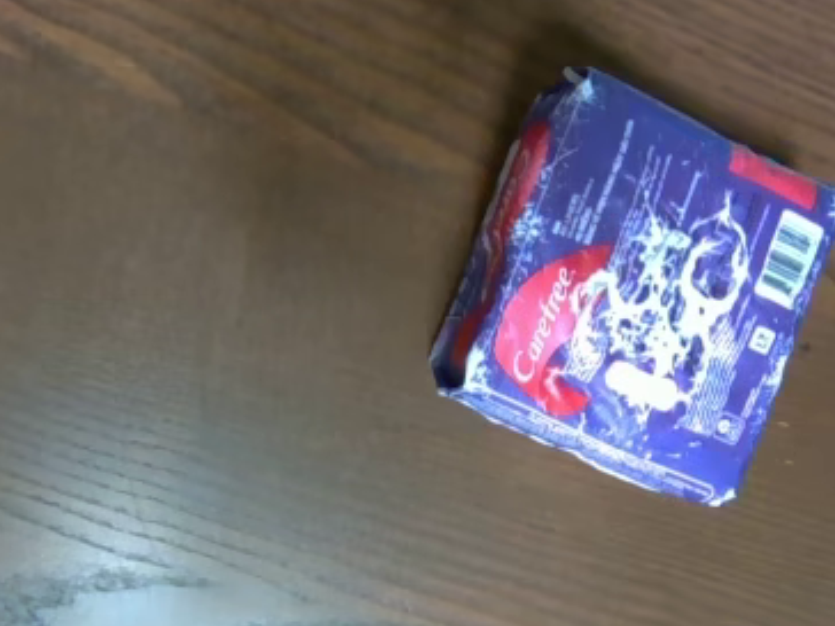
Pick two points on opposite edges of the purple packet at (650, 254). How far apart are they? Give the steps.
Actual size ≈ 12.5 cm
Edges: (571, 453), (701, 127)
Size in pixels = sqrt((701 - 571)^2 + (453 - 127)^2) = 351 px
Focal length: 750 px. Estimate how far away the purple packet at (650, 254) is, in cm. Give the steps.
Depth = focal length * actual size / size in pixels = 750 * 12.5 / 351 = 26.7 cm
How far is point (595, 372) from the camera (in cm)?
26.2
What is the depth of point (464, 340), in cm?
27.0
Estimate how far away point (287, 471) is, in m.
0.312
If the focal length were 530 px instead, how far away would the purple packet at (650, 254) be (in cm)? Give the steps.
Depth = focal length * actual size / size in pixels = 530 * 12.5 / 351 = 18.9 cm
